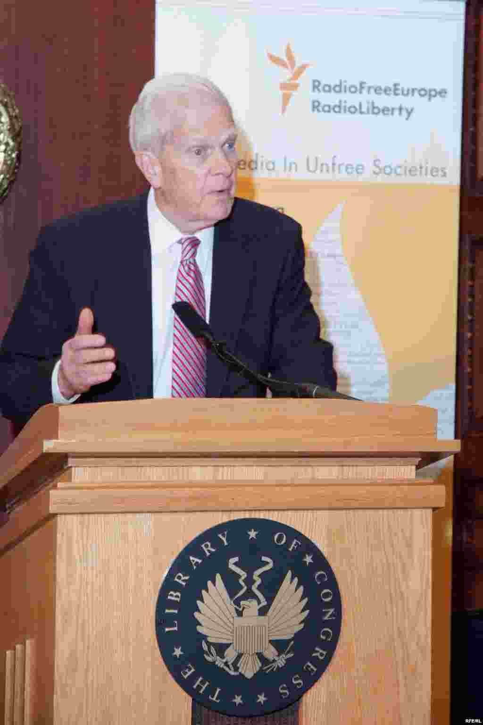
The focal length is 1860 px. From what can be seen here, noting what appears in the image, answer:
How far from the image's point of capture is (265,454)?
8.94ft

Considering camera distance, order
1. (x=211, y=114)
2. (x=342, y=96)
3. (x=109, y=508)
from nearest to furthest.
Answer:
(x=109, y=508) < (x=211, y=114) < (x=342, y=96)

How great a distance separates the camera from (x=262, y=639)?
2639 mm

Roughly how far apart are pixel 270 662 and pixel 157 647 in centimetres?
17

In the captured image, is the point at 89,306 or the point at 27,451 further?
the point at 89,306

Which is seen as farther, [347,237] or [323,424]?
[347,237]

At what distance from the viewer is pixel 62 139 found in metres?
7.50

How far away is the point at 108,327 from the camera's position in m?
4.69

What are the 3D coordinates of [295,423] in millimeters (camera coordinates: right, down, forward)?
(80, 90, 2748)

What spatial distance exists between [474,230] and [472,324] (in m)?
0.39

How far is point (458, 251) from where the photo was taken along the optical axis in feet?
24.8

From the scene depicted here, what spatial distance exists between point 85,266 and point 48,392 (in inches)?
33.4

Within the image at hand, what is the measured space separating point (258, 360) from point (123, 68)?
3.05 m

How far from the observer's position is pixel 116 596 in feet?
8.50

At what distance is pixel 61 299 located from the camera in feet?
16.1

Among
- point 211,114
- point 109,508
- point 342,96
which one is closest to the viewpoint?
point 109,508

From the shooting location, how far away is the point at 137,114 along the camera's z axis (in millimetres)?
4996

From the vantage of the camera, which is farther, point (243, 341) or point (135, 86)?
point (135, 86)

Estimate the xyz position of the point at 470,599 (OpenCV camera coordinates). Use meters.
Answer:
(0.97, 1.00, 7.87)

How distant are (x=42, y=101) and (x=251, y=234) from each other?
8.50 ft

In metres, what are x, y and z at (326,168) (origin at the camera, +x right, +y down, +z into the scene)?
(0.33, -0.76, 7.28)

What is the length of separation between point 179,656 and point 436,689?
43.5 inches

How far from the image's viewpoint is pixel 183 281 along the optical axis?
15.3ft
